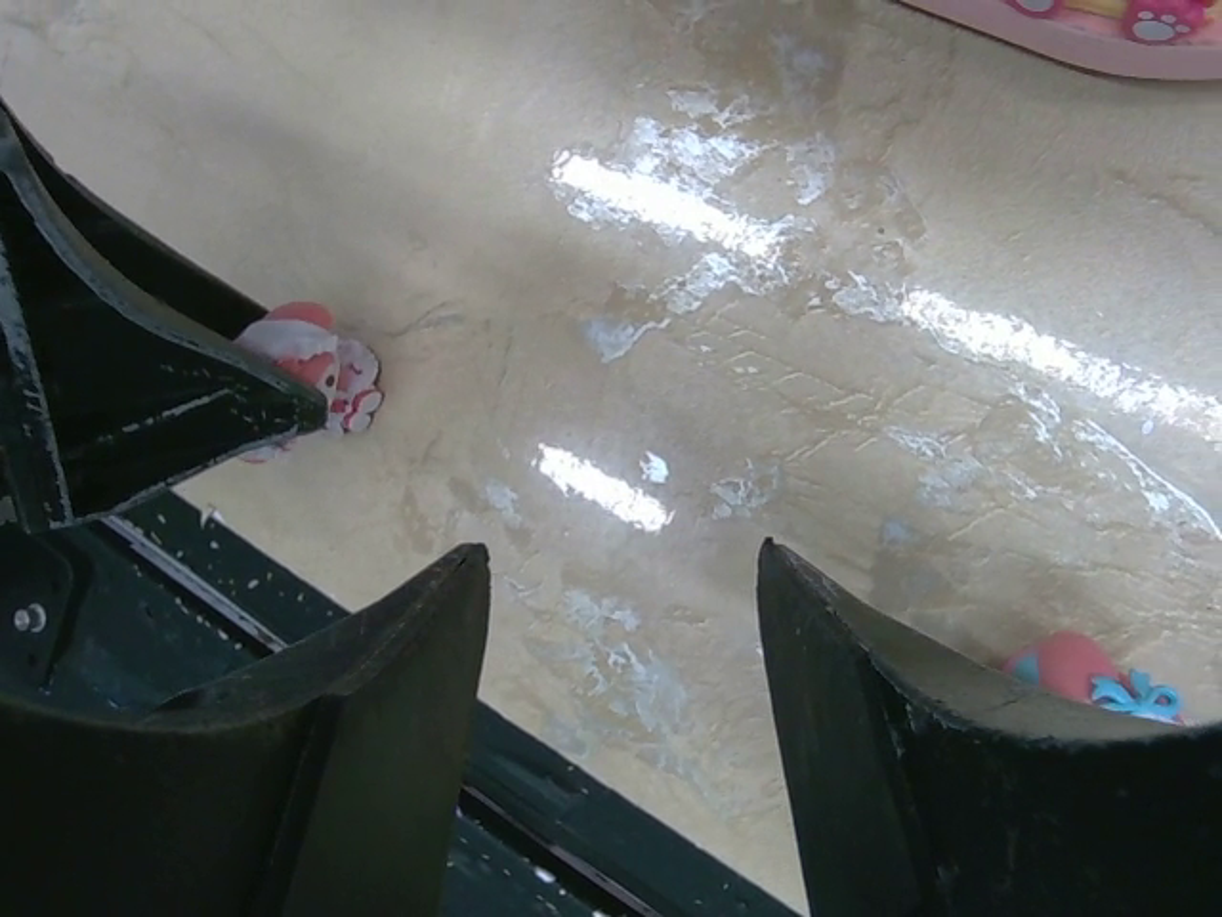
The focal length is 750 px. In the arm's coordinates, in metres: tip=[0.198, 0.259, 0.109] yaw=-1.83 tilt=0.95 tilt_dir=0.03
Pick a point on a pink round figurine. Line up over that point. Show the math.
Pink round figurine: pixel (1066, 663)
Going straight down, the gripper lands at: (736, 532)
Error right in the picture ~ 0.086 m
Error up in the picture ~ -0.026 m
Picture right, in the arm's axes = (cos(yaw), sin(yaw)) = (cos(-1.83), sin(-1.83)) = (-0.256, -0.967)
Picture up, in the arm's axes = (-sin(yaw), cos(yaw)) = (0.967, -0.256)
Move = error right * picture right + error up * picture up = 0.086 * (-0.256, -0.967) + (-0.026) * (0.967, -0.256) = (-0.047, -0.077) m
Goal = tip + move = (0.198, 0.259) + (-0.047, -0.077) = (0.151, 0.182) m
Length of the move = sqrt((-0.047)**2 + (-0.077)**2) = 0.090 m
Lined up before the move (within 0.02 m)? 0.090 >= 0.02, so no
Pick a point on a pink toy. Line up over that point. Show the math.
Pink toy: pixel (294, 335)
Going straight down, the gripper lands at: (736, 532)
Error right in the picture ~ -0.131 m
Error up in the picture ~ 0.062 m
Picture right, in the arm's axes = (cos(yaw), sin(yaw)) = (cos(-1.83), sin(-1.83)) = (-0.256, -0.967)
Picture up, in the arm's axes = (-sin(yaw), cos(yaw)) = (0.967, -0.256)
Move = error right * picture right + error up * picture up = -0.131 * (-0.256, -0.967) + 0.062 * (0.967, -0.256) = (0.093, 0.111) m
Goal = tip + move = (0.198, 0.259) + (0.093, 0.111) = (0.291, 0.370) m
Length of the move = sqrt(0.093**2 + 0.111**2) = 0.145 m
Lined up before the move (within 0.02 m)? 0.145 >= 0.02, so no
